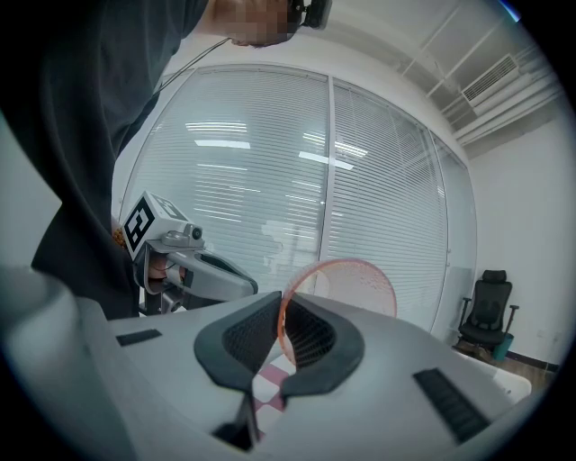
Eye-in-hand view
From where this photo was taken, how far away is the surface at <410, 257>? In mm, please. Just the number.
627

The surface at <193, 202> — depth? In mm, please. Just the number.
544

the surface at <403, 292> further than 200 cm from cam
no

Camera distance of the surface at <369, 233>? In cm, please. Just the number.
60.8

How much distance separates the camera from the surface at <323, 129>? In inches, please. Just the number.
25.2

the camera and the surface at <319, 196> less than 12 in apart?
no

